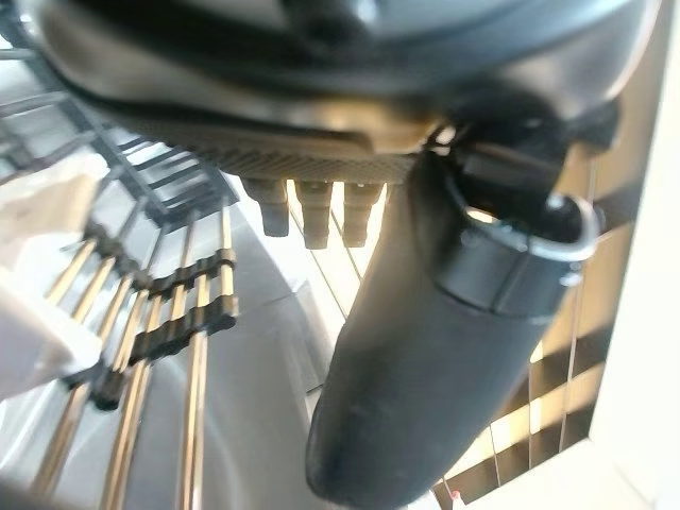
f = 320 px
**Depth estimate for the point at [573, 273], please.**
About 5.2 centimetres.

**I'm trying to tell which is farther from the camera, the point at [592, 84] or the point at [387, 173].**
The point at [387, 173].

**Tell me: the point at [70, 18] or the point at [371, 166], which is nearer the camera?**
The point at [70, 18].

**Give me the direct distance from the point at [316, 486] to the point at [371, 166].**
About 9.2 centimetres.

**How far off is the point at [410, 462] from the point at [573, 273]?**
About 5.8 centimetres.

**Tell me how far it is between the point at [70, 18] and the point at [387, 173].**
About 5.2 centimetres.

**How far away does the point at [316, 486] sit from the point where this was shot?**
About 9.6 centimetres.

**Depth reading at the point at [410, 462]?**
About 7.9 centimetres.

